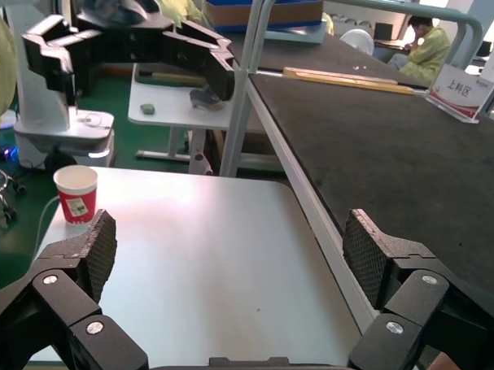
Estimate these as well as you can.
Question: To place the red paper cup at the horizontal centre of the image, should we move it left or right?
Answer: right

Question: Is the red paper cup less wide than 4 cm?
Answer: no

